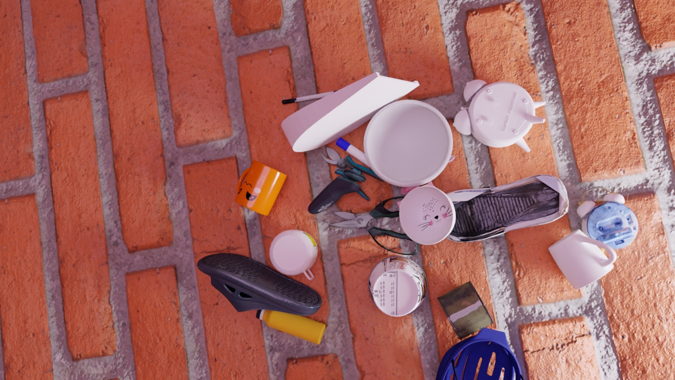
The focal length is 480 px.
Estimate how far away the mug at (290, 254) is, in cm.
100.9
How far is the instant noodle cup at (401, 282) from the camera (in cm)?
94.5
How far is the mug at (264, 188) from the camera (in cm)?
104.0
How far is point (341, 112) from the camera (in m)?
0.921
